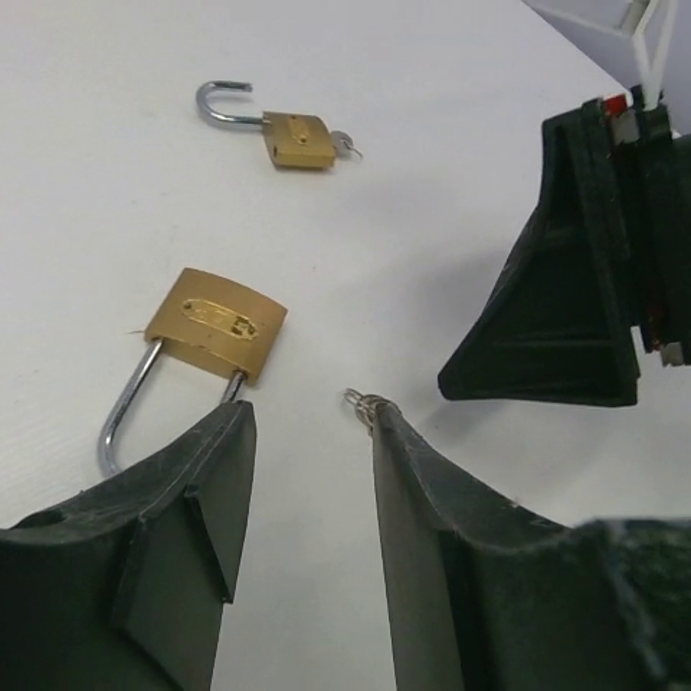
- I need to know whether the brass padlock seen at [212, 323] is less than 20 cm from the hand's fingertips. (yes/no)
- Yes.
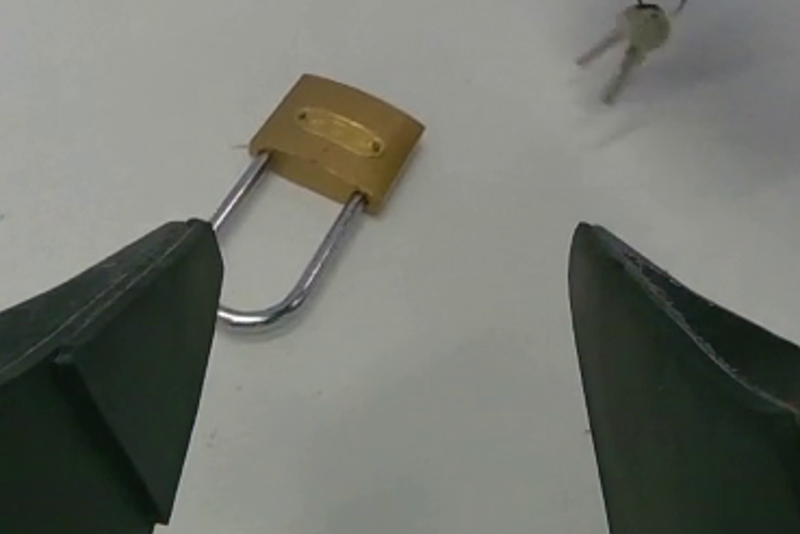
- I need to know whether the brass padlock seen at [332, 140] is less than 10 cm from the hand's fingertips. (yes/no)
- No.
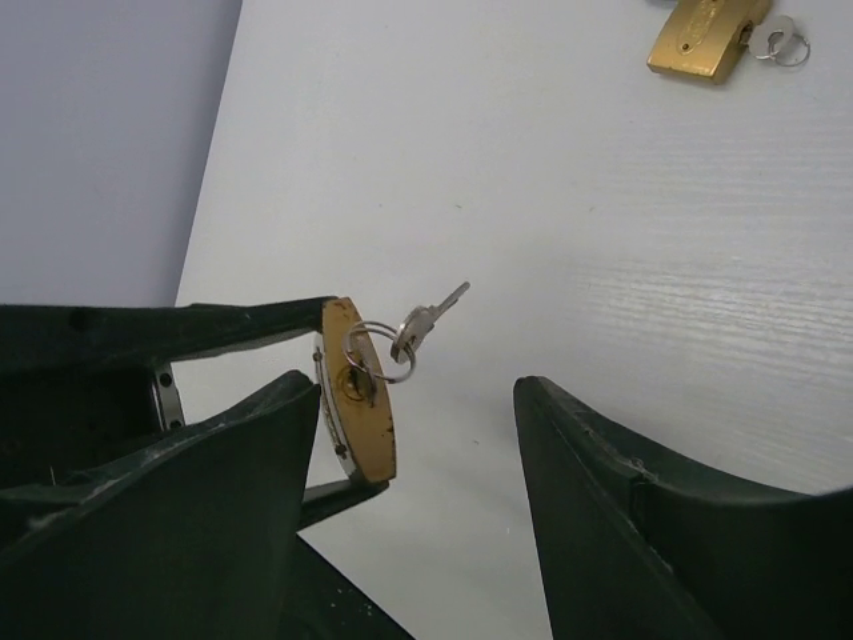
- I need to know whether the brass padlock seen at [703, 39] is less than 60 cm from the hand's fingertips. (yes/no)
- Yes.
